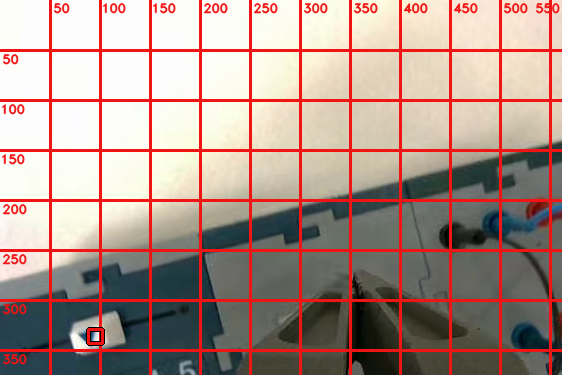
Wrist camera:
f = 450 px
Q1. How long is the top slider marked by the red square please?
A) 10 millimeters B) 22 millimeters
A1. B

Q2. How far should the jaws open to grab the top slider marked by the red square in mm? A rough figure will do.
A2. 15 millimeters.

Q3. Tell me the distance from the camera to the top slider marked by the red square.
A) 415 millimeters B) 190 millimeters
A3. B

